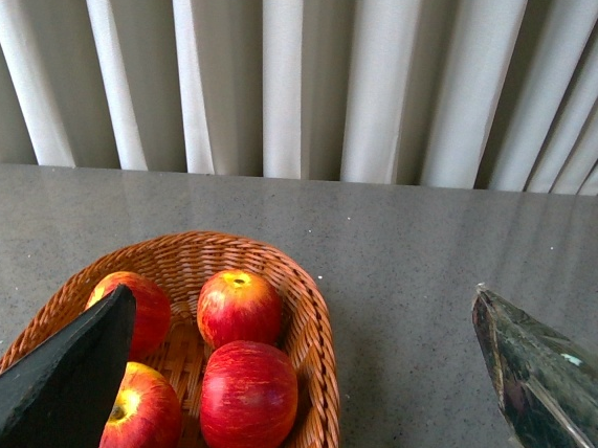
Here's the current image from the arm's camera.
how far is the basket at column 180, row 261 off the gripper centerline, left or right? Answer in centimeters. Digits only. Use signs: + is right. -> -9.3
Is the target, the apple at column 249, row 381, left or right of where the fingers are? -> left
I need the approach-axis distance from the fingertips to the basket at column 180, row 261. Answer in centimeters. Digits only. -> 27.1
Report the apple at column 249, row 381's offset above or below the gripper's aim line in the gripper's own frame. Answer in centimeters. Digits only. Use signs: + is down. -> 15.0
Along the gripper's pointing direction, how far is the fingertip plane from the apple at column 249, row 381? Answer in centimeters. Digits only. -> 9.4
